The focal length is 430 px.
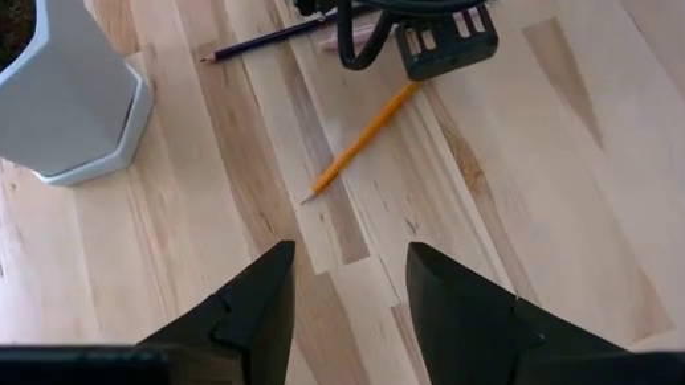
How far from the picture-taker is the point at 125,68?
34.5 centimetres

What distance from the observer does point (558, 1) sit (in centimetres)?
37.0

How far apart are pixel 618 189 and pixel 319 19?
27.8 centimetres

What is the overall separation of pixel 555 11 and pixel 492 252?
8.39 inches

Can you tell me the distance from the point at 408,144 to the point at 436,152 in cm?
2.3

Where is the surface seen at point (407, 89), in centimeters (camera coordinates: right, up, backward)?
(5.3, 8.6, -35.9)

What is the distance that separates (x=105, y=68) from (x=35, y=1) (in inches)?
2.30

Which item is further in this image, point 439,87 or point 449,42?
point 439,87

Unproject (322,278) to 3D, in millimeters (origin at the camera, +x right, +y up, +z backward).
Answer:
(-16, -67, -333)

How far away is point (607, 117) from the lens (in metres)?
0.35

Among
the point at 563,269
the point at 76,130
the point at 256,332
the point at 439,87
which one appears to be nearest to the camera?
the point at 256,332

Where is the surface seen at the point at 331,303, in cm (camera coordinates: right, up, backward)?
(-0.9, -8.5, -32.9)

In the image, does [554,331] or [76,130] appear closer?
[554,331]

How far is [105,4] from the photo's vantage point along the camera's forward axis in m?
0.41

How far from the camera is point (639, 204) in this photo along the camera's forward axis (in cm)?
33.0

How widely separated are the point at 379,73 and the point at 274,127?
10.1cm

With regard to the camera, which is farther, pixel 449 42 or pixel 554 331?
pixel 449 42

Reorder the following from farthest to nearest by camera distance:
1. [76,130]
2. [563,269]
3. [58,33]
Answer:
[563,269] → [76,130] → [58,33]

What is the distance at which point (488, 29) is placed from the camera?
258mm

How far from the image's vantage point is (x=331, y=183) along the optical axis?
0.35 m

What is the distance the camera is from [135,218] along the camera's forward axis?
1.157ft

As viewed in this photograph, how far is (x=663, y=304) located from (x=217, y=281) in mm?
327

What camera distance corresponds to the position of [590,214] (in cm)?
33.1
